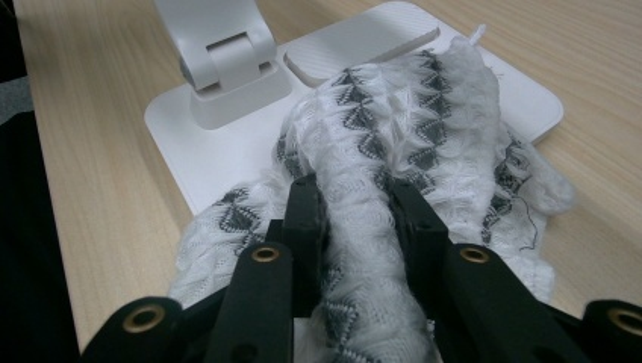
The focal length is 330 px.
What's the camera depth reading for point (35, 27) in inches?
9.3
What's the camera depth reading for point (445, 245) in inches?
2.8
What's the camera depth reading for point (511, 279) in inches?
2.4
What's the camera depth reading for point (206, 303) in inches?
2.5
